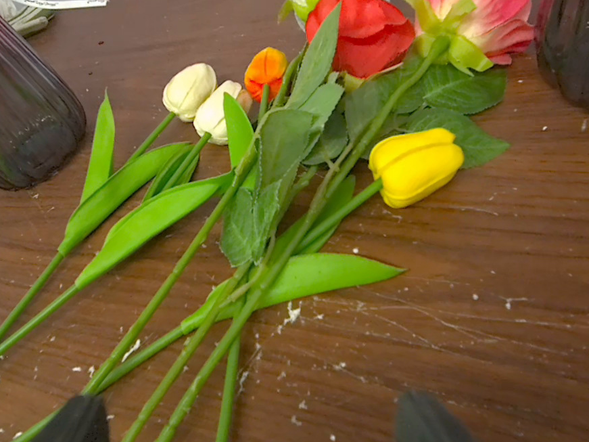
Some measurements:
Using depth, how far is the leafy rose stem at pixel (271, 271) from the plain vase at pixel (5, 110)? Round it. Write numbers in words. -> Twenty-five centimetres.
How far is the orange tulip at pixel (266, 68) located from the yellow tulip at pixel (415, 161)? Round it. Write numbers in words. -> Fourteen centimetres.
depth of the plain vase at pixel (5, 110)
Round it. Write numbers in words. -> Thirty-five centimetres.
